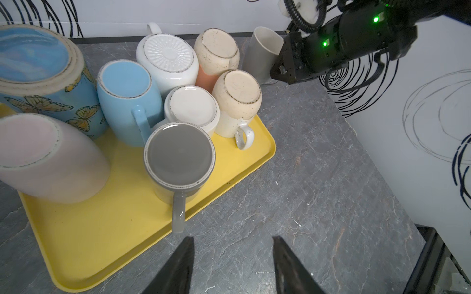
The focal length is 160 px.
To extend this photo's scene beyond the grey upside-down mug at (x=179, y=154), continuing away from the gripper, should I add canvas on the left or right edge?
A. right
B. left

B. left

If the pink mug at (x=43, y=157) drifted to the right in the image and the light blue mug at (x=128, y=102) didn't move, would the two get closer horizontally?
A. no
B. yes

B. yes

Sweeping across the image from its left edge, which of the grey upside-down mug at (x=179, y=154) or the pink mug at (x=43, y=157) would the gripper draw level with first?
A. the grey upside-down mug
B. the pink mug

B. the pink mug

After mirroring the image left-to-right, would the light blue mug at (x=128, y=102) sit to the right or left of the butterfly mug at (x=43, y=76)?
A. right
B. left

B. left

